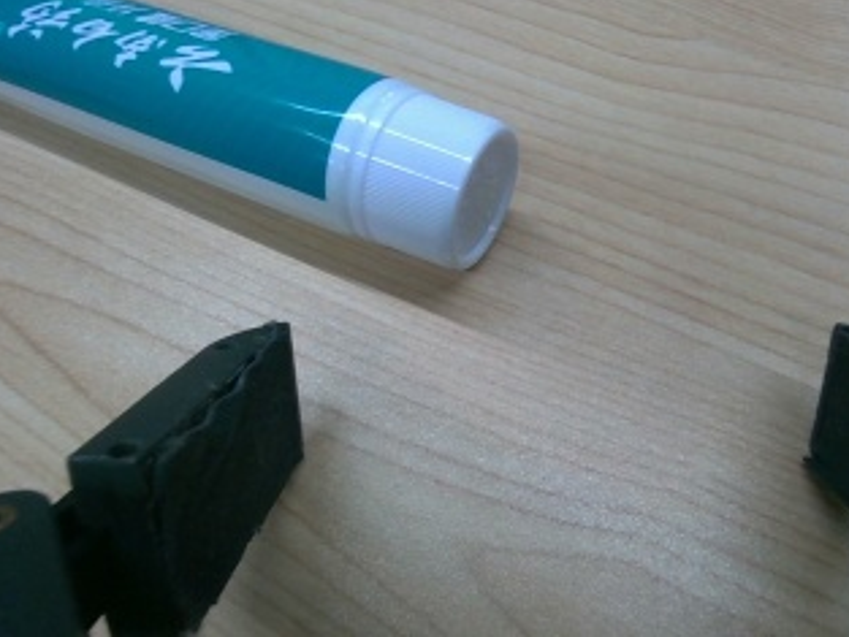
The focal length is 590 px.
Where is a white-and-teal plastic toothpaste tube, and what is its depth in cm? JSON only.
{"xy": [278, 123], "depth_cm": 9.8}
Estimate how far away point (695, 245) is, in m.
0.119
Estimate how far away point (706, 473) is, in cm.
9.9
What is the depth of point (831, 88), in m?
0.140
